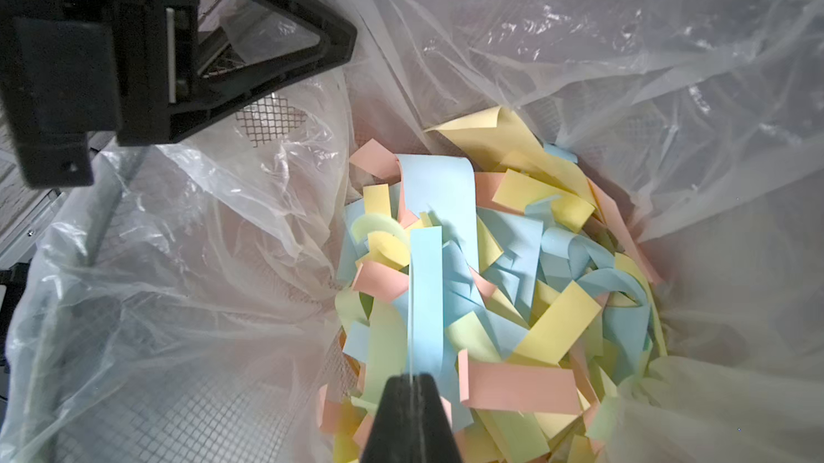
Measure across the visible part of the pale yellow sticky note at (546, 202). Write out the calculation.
Real span ~ 5.0 cm
Endpoints: (500, 185), (587, 218)
Span in the image = sqrt((587 - 500)**2 + (218 - 185)**2) = 93 px
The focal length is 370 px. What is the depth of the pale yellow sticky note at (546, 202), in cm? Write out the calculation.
Depth = focal length * real span / span in the image = 370 * 5.0 / 93 = 19.9 cm
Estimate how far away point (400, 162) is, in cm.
21.7
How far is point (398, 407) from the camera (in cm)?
7.7
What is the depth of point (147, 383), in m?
0.131
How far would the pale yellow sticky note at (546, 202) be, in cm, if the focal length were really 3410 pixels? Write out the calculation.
Depth = focal length * real span / span in the image = 3410 * 5.0 / 93 = 183.3 cm
